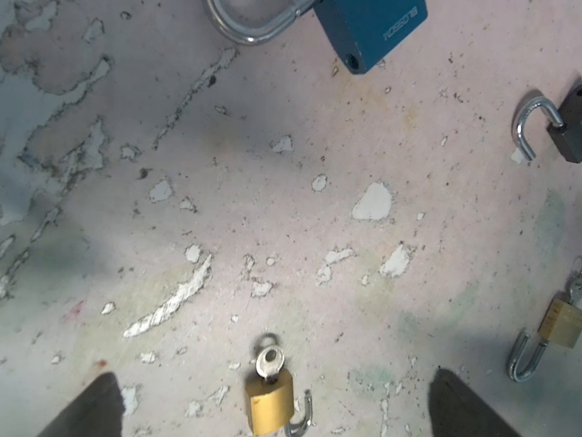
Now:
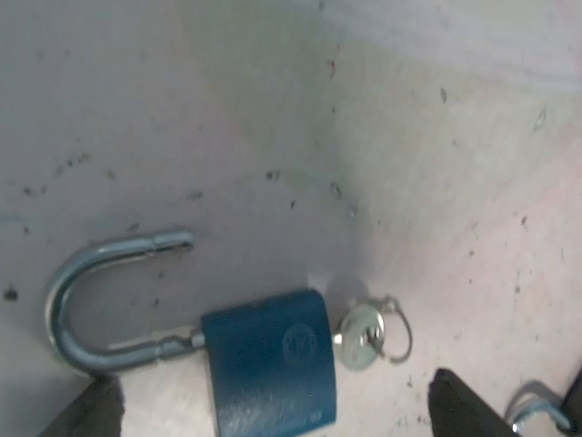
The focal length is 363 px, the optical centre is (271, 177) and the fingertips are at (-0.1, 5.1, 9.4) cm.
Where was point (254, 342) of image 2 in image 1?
out of view
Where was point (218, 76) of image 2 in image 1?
out of view
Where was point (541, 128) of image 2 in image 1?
out of view
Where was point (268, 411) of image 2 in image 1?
[379, 12]
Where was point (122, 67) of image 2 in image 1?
out of view
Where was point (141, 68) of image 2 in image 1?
out of view
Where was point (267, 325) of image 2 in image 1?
out of view
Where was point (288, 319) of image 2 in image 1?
out of view
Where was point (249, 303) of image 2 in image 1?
out of view
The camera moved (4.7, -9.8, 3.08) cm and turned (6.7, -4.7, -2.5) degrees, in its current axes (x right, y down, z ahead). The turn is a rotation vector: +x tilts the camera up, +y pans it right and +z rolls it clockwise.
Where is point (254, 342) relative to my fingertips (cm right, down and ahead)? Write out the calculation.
In image 1: out of view, so can't triangulate
Depth by eye ~ 9.8 cm
Right of the camera ~ -0.5 cm
Down from the camera ~ 4.1 cm
From the fingertips = (right, down, depth) - fingertips = (-0.5, 4.1, 9.8) - (-0.1, 5.1, 9.4) = (-0.4, -1.0, 0.4) cm
Between the fingers? maybe
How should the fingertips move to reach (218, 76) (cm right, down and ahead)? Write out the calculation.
In image 1: out of view, so can't triangulate
Depth by eye ~ 9.7 cm
Right of the camera ~ -1.4 cm
Down from the camera ~ -2.5 cm
From the fingertips = (right, down, depth) - fingertips = (-1.4, -2.5, 9.7) - (-0.1, 5.1, 9.4) = (-1.3, -7.6, 0.3) cm
Between the fingers? no
